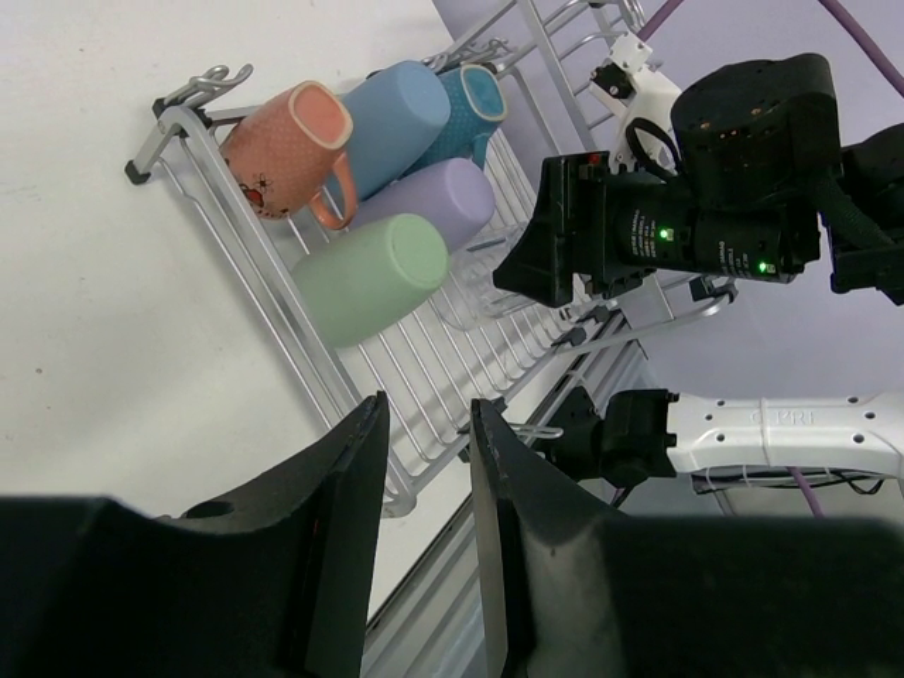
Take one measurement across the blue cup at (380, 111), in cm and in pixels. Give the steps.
Physical size ≈ 6.6 cm
Edge pixels: (362, 84), (414, 161)
Size in the image = √((414 − 362)² + (161 − 84)²) = 93 px
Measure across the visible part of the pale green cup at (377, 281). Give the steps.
Physical size ≈ 6.3 cm
Edge pixels: (350, 234), (399, 318)
Size in the image = √((399 − 350)² + (318 − 234)²) = 97 px
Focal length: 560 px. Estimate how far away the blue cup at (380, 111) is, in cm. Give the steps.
Depth = focal length × physical size / size in the image = 560 × 6.6 / 93 = 39.7 cm
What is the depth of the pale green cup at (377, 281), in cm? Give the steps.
Depth = focal length × physical size / size in the image = 560 × 6.3 / 97 = 36.4 cm
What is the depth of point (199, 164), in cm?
42.6
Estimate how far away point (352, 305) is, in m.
0.36
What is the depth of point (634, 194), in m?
0.35
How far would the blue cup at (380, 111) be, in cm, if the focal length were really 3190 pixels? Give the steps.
Depth = focal length × physical size / size in the image = 3190 × 6.6 / 93 = 226.4 cm
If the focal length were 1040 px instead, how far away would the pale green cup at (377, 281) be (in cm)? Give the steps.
Depth = focal length × physical size / size in the image = 1040 × 6.3 / 97 = 67.5 cm
